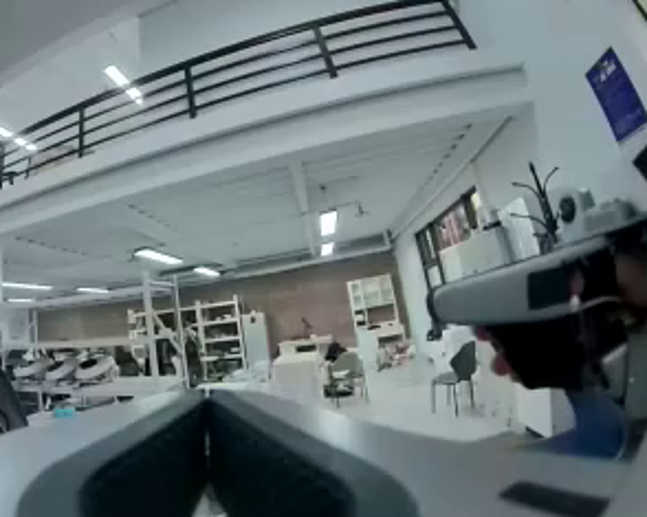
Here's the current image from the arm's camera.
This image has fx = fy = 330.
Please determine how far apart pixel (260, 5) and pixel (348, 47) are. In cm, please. ~115.8 cm
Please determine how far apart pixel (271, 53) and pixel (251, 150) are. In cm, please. ~106.5 cm
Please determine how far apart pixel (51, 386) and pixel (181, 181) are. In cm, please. ~227.1 cm
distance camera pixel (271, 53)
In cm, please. ~264.4 cm
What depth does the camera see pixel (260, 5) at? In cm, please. ~288.6 cm
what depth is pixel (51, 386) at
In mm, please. ~2255 mm
